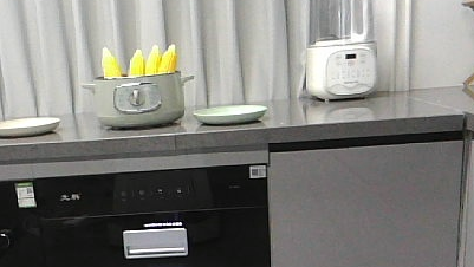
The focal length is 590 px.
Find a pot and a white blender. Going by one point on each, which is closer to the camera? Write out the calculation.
Pot: at (129, 101), depth ≈ 148.0 cm
White blender: at (342, 51), depth ≈ 174.9 cm
Comparison: 148.0 < 174.9
Answer: pot
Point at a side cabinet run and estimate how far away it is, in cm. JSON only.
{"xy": [365, 216], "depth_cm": 146.2}
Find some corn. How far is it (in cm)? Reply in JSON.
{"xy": [136, 63], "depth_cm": 165.8}
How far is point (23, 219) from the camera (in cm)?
150.1
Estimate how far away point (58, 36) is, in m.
1.992
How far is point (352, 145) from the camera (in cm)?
141.2
